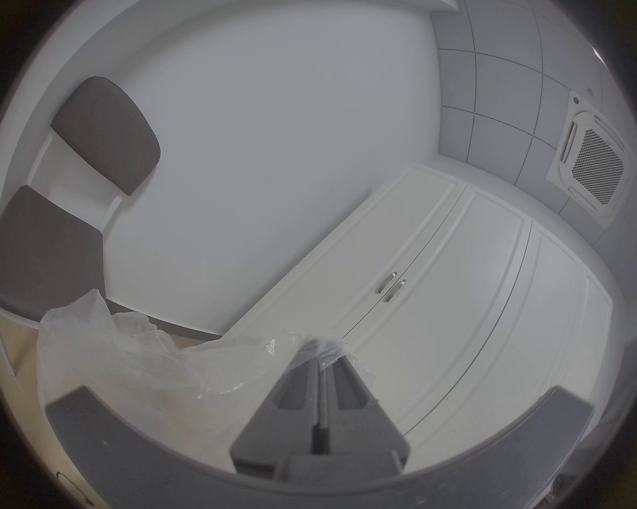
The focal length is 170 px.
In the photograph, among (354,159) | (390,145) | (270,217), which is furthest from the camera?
(390,145)

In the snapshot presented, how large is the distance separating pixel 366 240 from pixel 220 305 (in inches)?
35.55

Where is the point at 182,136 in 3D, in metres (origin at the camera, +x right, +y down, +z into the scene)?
(-0.458, -0.397, 0.403)

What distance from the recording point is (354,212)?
866 millimetres

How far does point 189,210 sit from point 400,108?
142.2cm

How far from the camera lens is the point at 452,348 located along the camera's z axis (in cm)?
43.2

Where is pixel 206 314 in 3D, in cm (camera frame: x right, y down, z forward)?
(-67.7, 36.2, 89.0)

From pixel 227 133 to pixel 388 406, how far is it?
1.088 meters

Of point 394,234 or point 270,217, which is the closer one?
point 394,234

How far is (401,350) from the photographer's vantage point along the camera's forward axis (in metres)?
0.495

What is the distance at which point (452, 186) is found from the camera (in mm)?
729

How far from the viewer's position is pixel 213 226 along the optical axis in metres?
0.664

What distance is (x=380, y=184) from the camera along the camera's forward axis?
123.3cm

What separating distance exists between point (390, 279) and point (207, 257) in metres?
0.809

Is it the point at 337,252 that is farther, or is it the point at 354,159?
the point at 354,159

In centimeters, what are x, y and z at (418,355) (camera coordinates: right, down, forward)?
(32.7, 33.0, 46.6)

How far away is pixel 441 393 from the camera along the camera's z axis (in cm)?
37.3

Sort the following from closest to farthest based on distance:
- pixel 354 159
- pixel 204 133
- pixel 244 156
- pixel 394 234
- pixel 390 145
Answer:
pixel 204 133, pixel 244 156, pixel 394 234, pixel 354 159, pixel 390 145

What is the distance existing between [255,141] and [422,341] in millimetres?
953

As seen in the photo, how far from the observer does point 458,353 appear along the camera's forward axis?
0.414 m

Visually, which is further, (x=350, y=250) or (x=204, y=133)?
(x=350, y=250)

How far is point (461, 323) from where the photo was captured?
17.97 inches

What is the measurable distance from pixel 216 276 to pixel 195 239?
24.1cm
